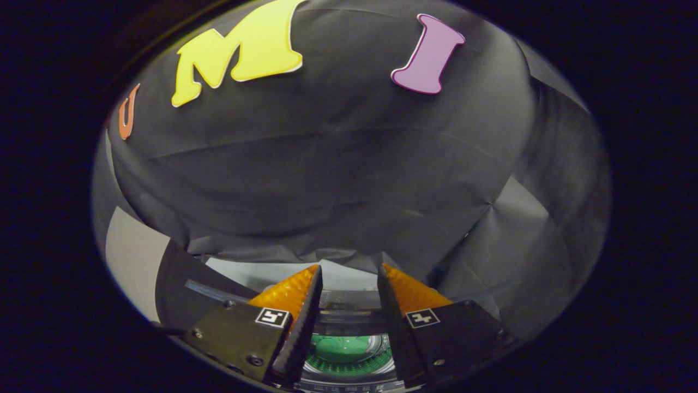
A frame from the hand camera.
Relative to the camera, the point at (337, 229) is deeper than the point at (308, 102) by 45.2 cm.
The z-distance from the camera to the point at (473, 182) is 41.8 cm.
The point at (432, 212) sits 56.2 cm from the camera.
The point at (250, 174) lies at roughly 45.8 cm from the camera.
